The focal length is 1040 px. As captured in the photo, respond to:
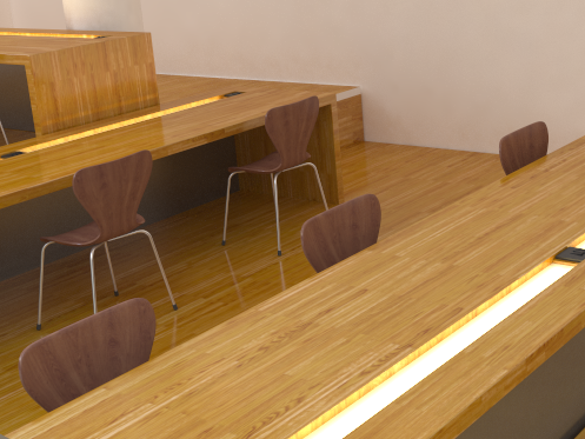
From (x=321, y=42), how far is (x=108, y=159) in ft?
9.65

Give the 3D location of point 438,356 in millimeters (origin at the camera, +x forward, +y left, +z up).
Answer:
(2367, -333, -311)

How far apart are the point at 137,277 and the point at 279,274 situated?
661mm

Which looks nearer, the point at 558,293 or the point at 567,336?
the point at 567,336

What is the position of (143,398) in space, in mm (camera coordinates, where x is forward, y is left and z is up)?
(2265, 315, -379)

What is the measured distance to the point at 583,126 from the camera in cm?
599

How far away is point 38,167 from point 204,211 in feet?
4.81

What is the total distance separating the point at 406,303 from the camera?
263 centimetres

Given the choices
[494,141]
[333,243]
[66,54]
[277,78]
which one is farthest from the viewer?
[277,78]

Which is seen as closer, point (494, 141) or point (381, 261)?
point (381, 261)

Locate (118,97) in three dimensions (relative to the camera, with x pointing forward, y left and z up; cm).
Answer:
(541, 88, 63)

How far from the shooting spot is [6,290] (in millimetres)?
4833

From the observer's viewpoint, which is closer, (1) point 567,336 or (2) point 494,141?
(1) point 567,336

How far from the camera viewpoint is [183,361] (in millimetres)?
2425

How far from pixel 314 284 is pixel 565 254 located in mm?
708

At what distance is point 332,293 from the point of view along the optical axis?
2.74 meters

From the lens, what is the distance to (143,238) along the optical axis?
539 centimetres

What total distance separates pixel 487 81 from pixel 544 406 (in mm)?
4176

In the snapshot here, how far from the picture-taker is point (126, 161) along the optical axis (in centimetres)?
408

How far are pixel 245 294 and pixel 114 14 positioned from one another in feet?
7.12

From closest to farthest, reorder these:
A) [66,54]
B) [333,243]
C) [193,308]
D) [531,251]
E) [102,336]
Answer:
[102,336]
[531,251]
[333,243]
[193,308]
[66,54]

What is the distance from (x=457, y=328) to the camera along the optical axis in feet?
8.18

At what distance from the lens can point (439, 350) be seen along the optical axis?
2.40 meters
